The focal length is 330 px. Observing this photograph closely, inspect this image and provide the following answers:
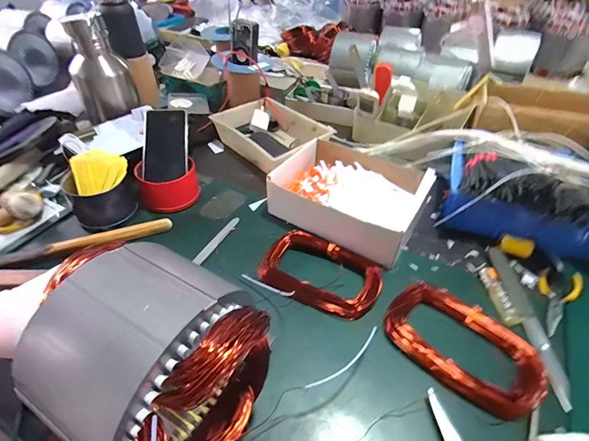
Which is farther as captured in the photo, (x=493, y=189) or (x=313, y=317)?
(x=493, y=189)

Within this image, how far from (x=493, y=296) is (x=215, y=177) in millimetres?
543

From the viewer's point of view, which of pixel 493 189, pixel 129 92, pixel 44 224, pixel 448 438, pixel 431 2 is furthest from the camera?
pixel 431 2

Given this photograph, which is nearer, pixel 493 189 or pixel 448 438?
pixel 448 438

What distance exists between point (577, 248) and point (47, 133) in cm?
98.3

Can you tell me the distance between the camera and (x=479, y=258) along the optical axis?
1.744ft

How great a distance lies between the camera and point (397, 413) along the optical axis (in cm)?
35.7

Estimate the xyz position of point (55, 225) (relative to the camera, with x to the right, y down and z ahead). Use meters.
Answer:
(-0.415, 0.008, 0.564)

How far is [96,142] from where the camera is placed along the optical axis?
674 millimetres

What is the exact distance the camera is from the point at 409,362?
0.400m

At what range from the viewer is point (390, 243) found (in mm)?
479

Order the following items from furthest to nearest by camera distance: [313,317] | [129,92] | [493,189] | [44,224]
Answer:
[129,92] > [44,224] > [493,189] > [313,317]

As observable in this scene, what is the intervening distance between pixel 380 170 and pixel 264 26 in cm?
106.7

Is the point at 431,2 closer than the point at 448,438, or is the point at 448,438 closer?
the point at 448,438

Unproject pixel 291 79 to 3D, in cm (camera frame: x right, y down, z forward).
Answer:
(-0.8, -42.3, 97.4)

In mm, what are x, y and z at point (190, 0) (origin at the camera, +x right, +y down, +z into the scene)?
(-403, -857, 1262)

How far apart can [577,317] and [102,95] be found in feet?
3.264

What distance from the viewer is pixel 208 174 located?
69.1 centimetres

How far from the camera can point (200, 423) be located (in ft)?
0.943

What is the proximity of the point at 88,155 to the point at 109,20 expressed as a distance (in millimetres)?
377

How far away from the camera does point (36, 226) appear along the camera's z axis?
0.558m

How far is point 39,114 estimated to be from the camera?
738mm

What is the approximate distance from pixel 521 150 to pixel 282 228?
43.3cm
